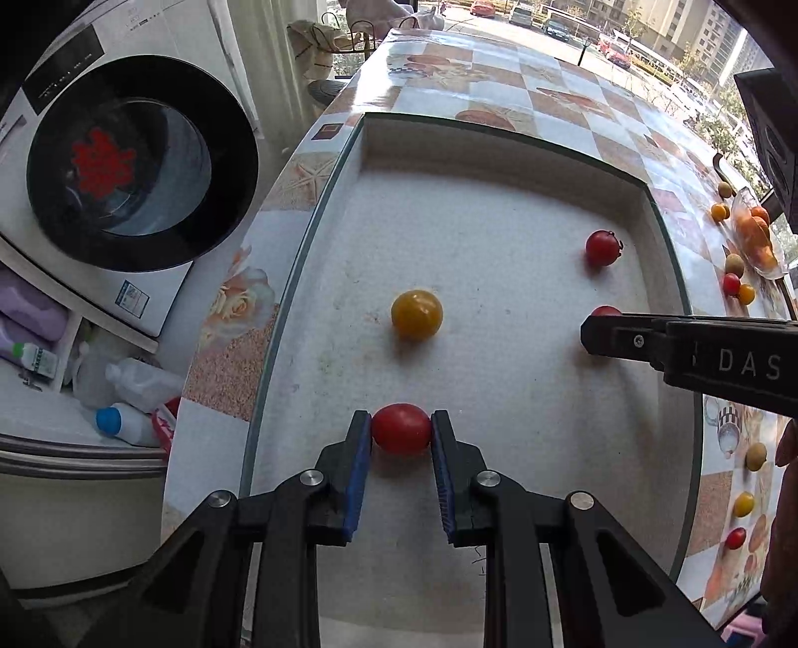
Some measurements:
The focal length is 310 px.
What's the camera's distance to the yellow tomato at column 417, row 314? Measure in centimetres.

About 12.8 centimetres.

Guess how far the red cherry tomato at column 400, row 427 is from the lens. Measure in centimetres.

About 11.4 centimetres.

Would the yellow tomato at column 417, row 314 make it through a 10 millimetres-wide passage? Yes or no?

No.

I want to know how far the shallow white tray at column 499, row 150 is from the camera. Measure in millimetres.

About 169 millimetres.

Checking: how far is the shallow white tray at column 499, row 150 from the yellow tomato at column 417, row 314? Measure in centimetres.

About 13.6 centimetres.

